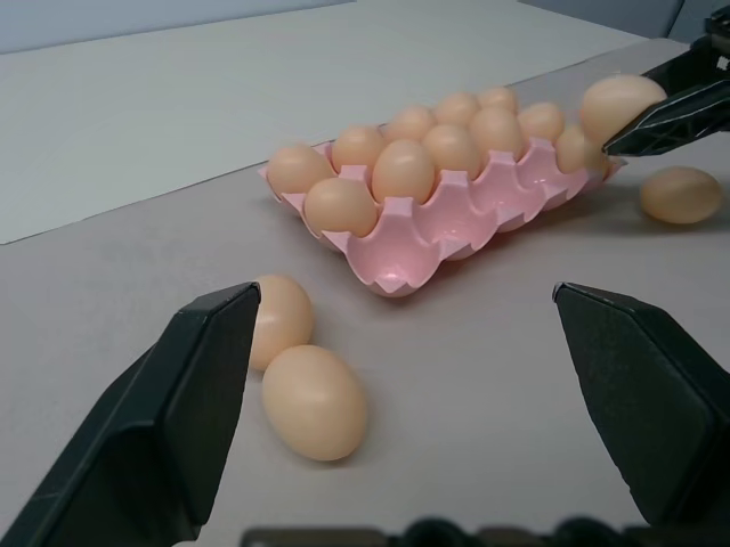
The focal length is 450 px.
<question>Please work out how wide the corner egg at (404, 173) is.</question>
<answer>38 millimeters</answer>
